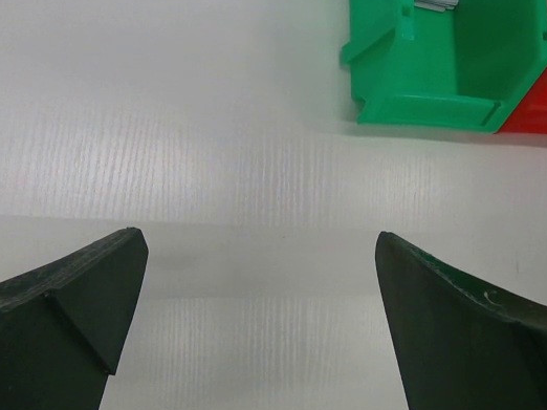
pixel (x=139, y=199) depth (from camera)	0.257 metres
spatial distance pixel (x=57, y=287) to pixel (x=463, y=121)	0.293 metres
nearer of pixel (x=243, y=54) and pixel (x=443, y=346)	pixel (x=443, y=346)
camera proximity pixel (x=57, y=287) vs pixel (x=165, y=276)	pixel (x=57, y=287)
